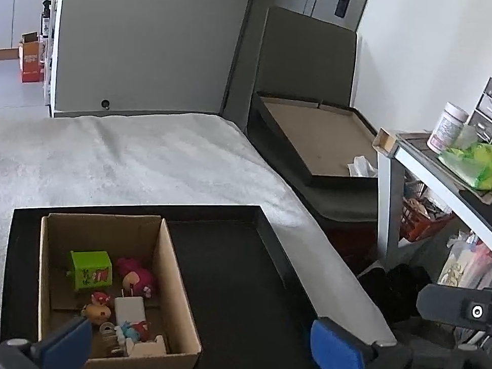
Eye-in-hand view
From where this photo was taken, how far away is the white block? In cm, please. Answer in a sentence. The distance between the lens and the white block is 44.6 cm.
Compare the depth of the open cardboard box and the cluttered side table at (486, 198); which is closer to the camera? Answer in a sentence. In this photo, of the open cardboard box and the cluttered side table, the one closer to the camera is the open cardboard box.
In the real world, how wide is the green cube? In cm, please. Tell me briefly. The width of the green cube is 5.3 cm.
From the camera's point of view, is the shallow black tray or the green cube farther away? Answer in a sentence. Comparing how far the green cube and the shallow black tray are from the camera, the farther is the shallow black tray.
